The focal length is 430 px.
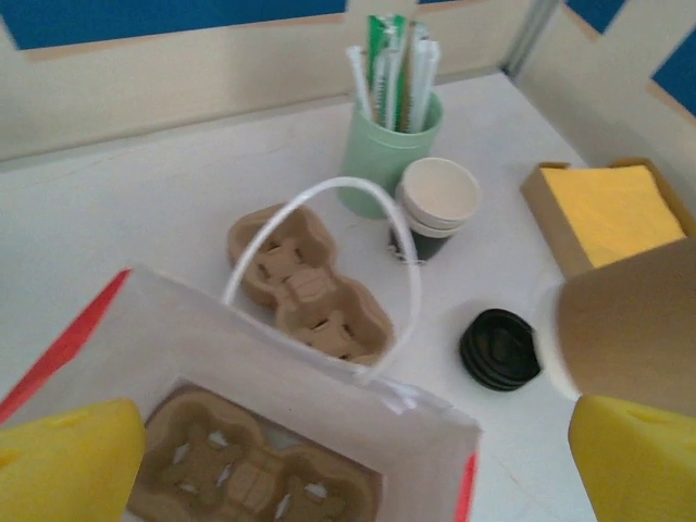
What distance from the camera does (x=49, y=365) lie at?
19.8cm

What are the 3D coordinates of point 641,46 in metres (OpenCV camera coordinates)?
(0.460, -0.337, 0.665)

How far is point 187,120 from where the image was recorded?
2.124ft

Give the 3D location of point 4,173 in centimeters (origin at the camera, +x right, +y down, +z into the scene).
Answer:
(-43.9, -11.1, 54.0)

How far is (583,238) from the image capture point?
573 mm

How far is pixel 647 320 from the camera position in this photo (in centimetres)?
16.4

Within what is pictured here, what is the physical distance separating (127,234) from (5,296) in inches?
5.47

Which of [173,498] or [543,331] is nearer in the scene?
[543,331]

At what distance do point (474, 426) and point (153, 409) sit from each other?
0.988ft

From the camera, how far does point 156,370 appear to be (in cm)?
34.9

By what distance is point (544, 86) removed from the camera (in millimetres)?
839

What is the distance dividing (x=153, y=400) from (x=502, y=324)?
0.38 m

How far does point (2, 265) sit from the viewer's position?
1.567ft

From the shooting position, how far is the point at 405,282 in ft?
1.81

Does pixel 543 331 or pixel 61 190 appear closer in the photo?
pixel 543 331

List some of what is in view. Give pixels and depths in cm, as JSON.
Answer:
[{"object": "cardboard cup carrier", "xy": [262, 473], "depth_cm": 37.8}]

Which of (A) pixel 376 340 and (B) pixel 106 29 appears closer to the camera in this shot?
(A) pixel 376 340

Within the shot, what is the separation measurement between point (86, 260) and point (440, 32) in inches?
25.72
